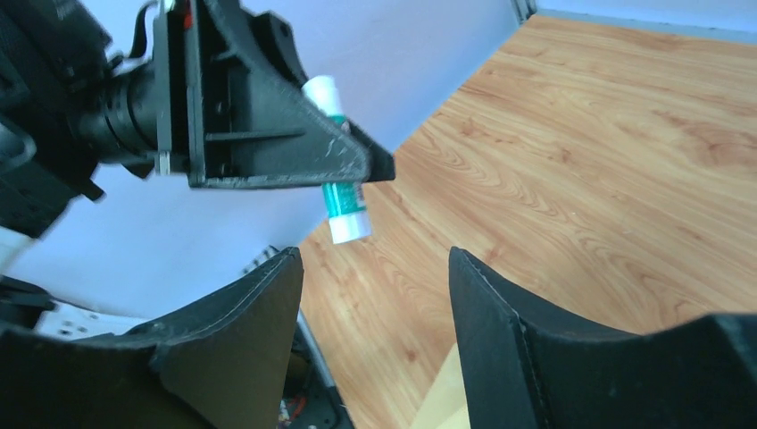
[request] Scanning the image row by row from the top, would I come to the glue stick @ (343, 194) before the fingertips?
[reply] Yes.
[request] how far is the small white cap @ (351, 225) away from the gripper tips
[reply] Distance is 35 mm.
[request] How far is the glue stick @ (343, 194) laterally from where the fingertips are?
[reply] Looks like 9 mm to the left.
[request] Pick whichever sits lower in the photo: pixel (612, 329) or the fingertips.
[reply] In the photo, pixel (612, 329) appears lower than the fingertips.
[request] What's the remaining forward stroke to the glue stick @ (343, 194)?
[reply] Looks like 41 mm.
